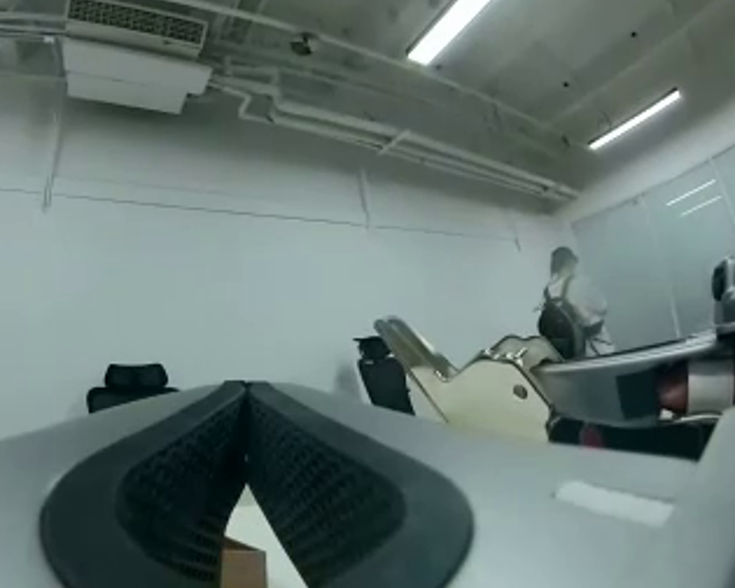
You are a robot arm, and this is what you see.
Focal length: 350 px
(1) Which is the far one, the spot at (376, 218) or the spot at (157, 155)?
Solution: The farther one is the spot at (376, 218).
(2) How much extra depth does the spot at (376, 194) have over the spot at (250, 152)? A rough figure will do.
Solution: Depth difference is 6 feet.
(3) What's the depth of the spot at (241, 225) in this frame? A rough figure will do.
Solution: Close to 19 feet.
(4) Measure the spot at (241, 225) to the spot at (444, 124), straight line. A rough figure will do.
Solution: Best guess: 21 feet.
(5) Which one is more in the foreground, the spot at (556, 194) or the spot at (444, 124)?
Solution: The spot at (444, 124), it seems.
